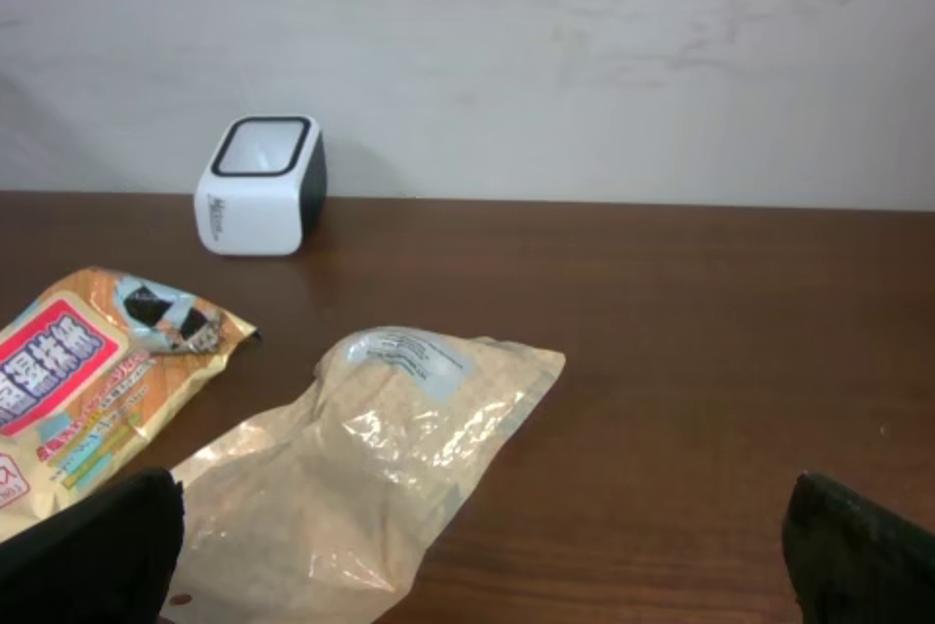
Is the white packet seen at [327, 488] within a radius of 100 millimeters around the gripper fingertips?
no
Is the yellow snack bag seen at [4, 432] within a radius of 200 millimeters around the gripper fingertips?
no
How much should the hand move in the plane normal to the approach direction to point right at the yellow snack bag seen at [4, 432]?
231 millimeters left, 125 millimeters down
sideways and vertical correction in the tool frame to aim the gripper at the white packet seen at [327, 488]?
71 millimeters left, 138 millimeters down
